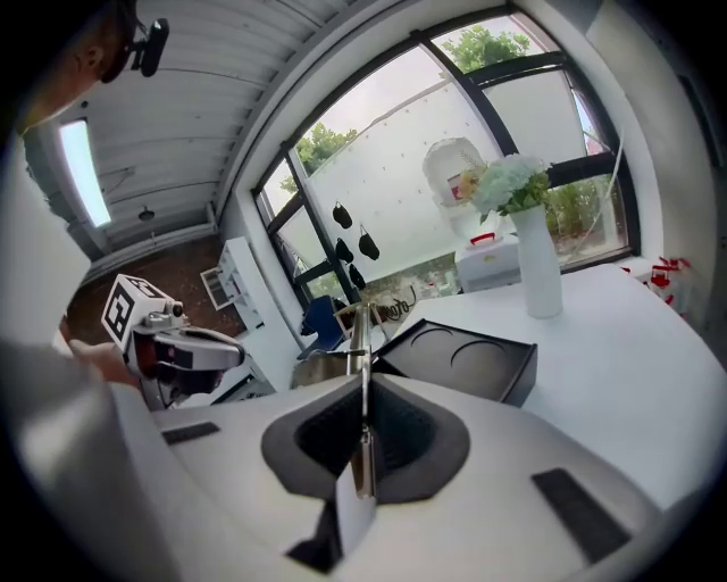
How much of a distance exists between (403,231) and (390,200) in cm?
27.9

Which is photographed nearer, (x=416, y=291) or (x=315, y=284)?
(x=416, y=291)

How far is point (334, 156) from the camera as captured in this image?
1.363 metres

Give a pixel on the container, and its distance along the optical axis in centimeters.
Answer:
(465, 358), 23.0 centimeters

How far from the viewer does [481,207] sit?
0.913 feet

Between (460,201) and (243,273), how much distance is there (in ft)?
7.262

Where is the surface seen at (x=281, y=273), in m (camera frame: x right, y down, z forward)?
(-1.171, -0.210, 2.176)

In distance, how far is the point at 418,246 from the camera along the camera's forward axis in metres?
1.354

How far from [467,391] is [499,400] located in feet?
0.137

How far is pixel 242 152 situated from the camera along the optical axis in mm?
1377

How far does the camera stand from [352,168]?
133.9 centimetres

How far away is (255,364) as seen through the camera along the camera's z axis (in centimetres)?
176.5

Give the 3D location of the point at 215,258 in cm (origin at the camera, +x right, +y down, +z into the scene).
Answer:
(-256.6, -51.0, 230.9)

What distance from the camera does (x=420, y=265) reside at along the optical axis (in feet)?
4.729

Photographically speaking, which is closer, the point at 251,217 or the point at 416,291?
the point at 416,291

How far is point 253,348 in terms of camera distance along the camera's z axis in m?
1.704

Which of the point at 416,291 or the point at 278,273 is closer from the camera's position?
the point at 416,291

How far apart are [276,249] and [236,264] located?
586mm
